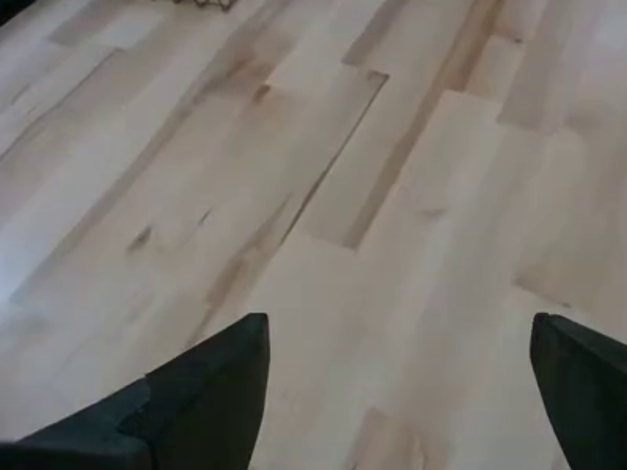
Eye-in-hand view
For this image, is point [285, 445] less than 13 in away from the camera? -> yep
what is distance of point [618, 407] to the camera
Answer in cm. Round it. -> I'd say 7 cm.
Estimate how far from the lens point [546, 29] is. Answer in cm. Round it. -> Around 40 cm.
